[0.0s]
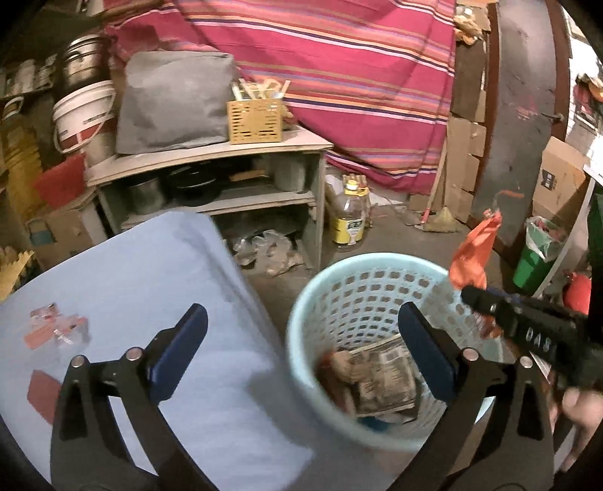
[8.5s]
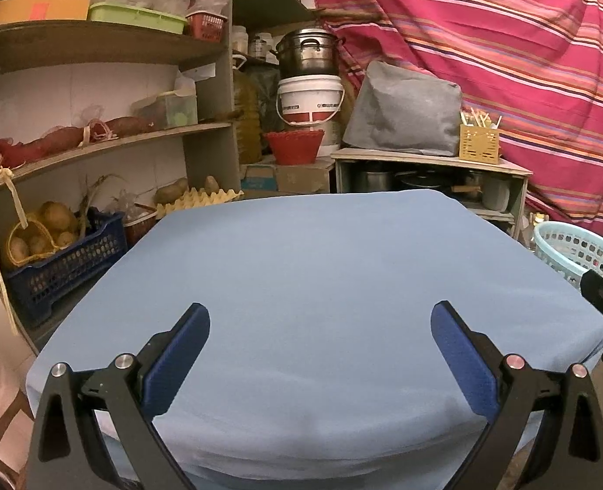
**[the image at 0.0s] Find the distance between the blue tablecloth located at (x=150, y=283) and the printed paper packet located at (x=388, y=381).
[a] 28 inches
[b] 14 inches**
b

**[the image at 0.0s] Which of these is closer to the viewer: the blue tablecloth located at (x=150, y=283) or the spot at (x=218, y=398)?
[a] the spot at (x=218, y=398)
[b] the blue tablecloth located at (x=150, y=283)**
a

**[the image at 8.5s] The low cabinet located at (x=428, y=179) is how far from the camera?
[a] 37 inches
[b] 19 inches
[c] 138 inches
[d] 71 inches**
a

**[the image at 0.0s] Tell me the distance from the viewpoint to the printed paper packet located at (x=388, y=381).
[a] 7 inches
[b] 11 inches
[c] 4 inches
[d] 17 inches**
b

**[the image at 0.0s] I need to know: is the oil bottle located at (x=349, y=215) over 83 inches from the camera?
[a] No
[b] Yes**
a

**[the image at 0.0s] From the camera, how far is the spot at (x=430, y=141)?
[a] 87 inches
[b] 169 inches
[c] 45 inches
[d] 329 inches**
c

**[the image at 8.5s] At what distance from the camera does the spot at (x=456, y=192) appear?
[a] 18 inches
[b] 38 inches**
b

